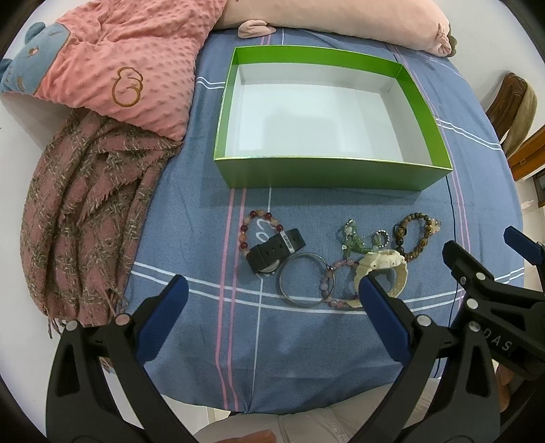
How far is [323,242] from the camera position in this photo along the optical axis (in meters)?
0.238

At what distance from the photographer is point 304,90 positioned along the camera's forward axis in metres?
0.294

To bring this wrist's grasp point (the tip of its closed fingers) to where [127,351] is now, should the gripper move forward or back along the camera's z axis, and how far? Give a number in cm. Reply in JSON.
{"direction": "back", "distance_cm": 8.3}

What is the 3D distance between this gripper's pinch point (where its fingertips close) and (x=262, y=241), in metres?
0.109

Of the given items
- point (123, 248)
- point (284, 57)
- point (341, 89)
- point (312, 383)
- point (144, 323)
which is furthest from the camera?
point (341, 89)

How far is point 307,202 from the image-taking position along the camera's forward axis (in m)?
0.249

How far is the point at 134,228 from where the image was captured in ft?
0.748

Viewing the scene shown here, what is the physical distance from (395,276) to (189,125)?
1.152 feet

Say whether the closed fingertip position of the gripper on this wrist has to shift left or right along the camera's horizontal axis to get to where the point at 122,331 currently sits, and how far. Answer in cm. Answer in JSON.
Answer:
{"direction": "left", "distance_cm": 5.7}

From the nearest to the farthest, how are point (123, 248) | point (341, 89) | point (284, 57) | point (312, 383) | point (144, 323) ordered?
point (144, 323) → point (312, 383) → point (123, 248) → point (284, 57) → point (341, 89)

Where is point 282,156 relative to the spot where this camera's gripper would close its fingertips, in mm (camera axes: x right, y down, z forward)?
(10, -89, 53)

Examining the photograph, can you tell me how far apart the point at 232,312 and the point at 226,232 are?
94 mm

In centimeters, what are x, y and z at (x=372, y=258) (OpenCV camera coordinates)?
(10.5, 4.3, 20.1)

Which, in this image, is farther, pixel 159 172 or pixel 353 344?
pixel 159 172

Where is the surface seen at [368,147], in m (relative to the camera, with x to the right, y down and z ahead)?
(0.138, -0.100, 0.266)

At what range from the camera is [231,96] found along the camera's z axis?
237 mm

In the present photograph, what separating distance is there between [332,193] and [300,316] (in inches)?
5.97

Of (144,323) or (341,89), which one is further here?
(341,89)

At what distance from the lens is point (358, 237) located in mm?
226

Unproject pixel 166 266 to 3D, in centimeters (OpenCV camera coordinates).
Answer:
(-13.2, 6.1, 23.2)

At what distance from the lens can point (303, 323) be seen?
0.704ft

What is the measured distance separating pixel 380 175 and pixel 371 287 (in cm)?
16.0

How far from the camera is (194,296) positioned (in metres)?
0.223

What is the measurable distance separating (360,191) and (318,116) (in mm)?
126

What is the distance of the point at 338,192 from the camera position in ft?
0.826

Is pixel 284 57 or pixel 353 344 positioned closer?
pixel 353 344

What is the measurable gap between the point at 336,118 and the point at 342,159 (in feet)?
0.451
